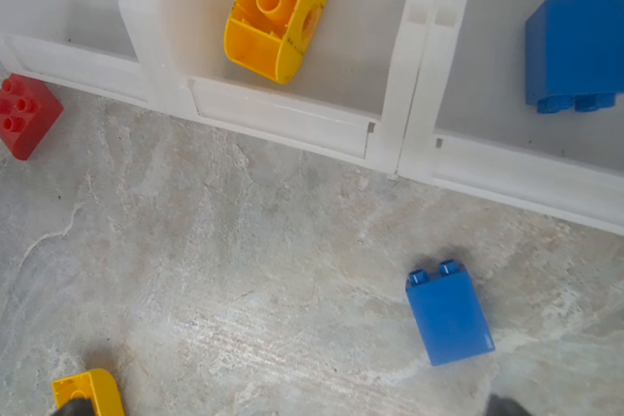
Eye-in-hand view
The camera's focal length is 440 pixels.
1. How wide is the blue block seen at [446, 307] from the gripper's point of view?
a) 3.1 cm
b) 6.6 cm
a)
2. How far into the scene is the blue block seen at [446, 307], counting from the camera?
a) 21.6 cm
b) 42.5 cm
a)
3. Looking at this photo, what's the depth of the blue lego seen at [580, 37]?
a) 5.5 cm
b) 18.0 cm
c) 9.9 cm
b)
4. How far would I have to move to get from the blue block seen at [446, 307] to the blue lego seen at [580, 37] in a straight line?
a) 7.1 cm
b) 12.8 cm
b)
